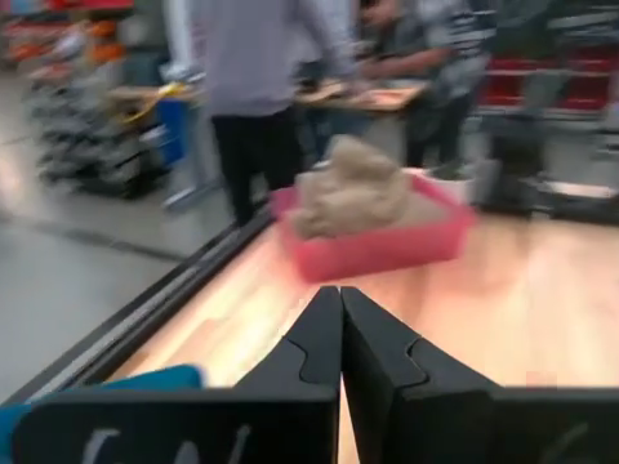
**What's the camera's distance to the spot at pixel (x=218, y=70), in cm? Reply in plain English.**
Looks like 158 centimeters.

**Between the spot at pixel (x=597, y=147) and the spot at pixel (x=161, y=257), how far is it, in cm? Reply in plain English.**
Just about 355 centimeters.

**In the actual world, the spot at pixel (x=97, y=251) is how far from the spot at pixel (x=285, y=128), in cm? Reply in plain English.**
Roughly 147 centimeters.

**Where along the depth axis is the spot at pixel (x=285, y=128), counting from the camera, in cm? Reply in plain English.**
Maybe 171 centimeters.

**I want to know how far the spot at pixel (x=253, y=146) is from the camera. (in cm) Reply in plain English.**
Its depth is about 172 centimeters.

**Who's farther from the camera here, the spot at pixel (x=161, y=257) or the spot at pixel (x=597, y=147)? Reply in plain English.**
The spot at pixel (x=597, y=147).

